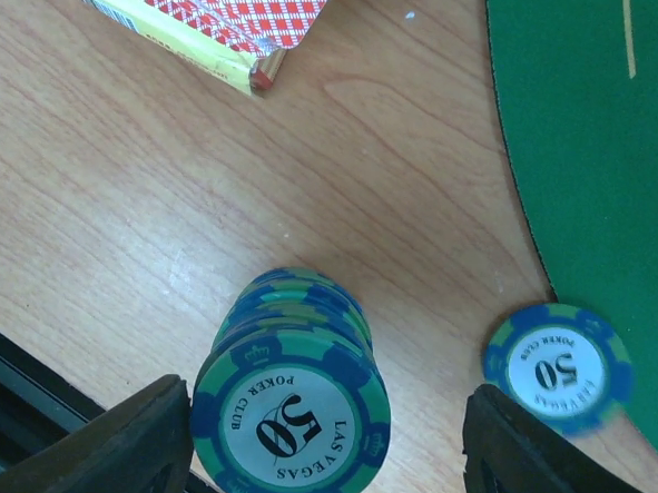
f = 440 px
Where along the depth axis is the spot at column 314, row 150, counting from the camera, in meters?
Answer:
0.127 m
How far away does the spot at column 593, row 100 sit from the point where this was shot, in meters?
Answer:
0.120 m
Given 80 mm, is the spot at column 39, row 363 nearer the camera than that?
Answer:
no
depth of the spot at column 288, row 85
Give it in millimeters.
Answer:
124 mm
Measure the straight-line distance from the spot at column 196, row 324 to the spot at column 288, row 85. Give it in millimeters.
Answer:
78 mm
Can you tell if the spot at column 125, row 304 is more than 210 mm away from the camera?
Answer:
no
